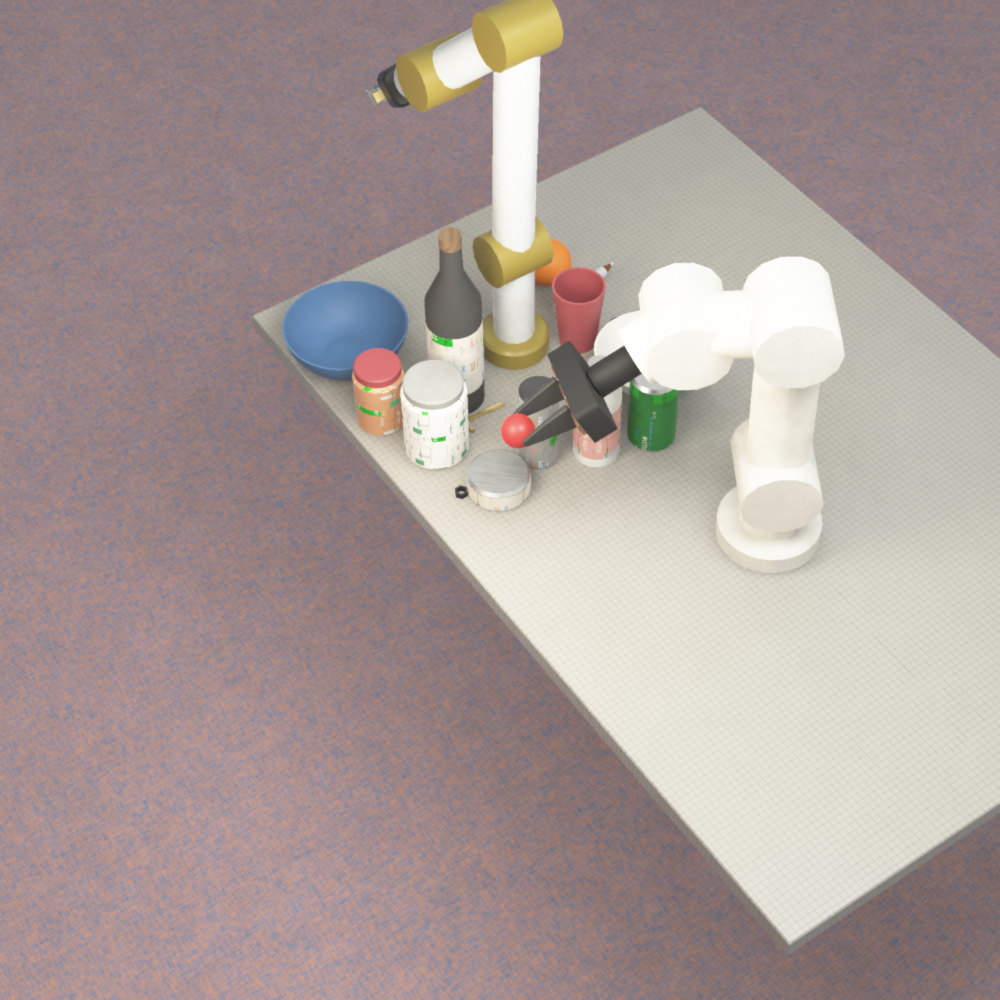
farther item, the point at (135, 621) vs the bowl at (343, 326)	the point at (135, 621)
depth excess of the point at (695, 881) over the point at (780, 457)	0.62 meters
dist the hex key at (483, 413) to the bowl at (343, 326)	0.26 meters
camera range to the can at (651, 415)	2.57 meters
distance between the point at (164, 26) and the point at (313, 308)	1.87 meters
